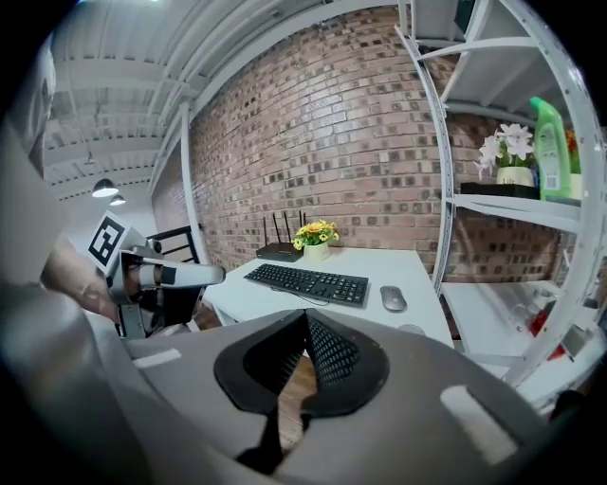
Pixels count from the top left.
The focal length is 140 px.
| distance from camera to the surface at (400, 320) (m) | 0.264 |
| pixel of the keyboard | (308, 281) |
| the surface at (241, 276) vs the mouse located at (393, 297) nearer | mouse located at (393, 297) |
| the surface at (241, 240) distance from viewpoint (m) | 1.246 |
